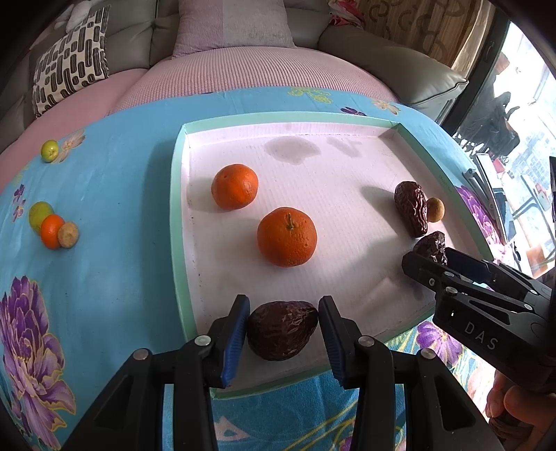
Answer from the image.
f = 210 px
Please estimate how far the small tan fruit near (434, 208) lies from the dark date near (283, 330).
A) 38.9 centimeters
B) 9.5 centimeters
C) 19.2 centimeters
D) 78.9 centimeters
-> C
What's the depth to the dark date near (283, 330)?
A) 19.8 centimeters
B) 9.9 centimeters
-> B
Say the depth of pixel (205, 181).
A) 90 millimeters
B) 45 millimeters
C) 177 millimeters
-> C
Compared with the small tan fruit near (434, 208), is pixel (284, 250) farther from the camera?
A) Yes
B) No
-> B
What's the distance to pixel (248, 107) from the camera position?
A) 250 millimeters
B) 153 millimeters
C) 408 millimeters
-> A
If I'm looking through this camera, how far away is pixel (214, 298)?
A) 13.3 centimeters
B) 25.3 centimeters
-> A
